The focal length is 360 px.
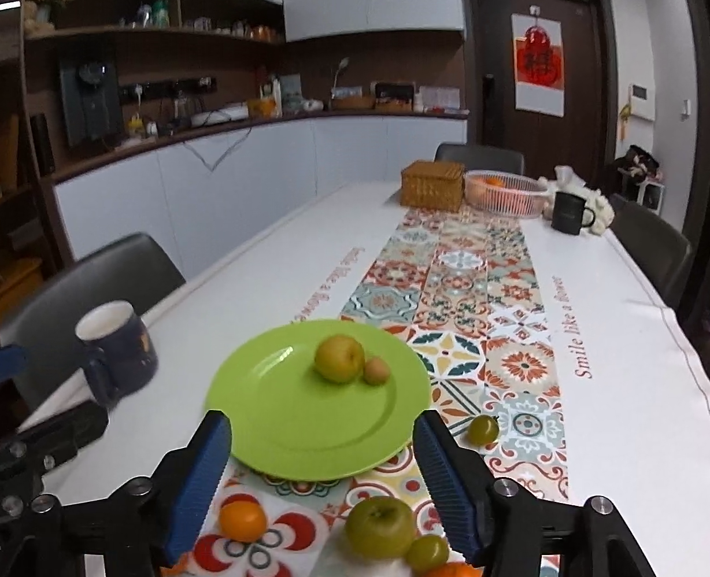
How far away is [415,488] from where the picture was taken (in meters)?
0.254

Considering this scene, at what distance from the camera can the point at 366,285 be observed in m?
0.554

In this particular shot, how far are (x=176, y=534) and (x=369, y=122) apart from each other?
80.98 inches

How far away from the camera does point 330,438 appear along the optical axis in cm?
29.7

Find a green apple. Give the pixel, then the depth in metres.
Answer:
[379,526], 0.188 metres

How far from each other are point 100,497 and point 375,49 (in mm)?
2389

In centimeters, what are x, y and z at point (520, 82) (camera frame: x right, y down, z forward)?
(108.4, -133.2, 184.0)

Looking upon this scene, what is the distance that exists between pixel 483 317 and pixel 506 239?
0.337 meters

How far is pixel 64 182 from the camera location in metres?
0.688

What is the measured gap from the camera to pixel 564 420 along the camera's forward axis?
11.97 inches

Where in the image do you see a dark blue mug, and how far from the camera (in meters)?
(116, 347), 0.316 meters

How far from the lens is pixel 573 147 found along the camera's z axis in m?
1.907

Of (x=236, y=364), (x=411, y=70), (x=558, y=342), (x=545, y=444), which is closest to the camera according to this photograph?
(x=545, y=444)

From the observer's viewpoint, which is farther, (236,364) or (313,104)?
(313,104)

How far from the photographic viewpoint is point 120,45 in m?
0.996

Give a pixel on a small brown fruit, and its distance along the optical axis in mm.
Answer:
(376, 370), 346 mm

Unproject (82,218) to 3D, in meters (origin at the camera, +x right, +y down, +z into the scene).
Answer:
(-0.749, -0.216, 0.772)

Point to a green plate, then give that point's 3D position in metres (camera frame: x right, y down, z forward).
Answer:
[294,425], at (-0.055, 0.127, 0.310)

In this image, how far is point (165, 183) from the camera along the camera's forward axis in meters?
1.046

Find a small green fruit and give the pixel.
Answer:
[427, 554]

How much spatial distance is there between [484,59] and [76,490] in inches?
101.88

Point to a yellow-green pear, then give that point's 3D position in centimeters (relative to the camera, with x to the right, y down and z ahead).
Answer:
[339, 359], at (-1.5, 6.8, 34.1)

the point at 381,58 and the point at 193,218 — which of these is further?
the point at 381,58
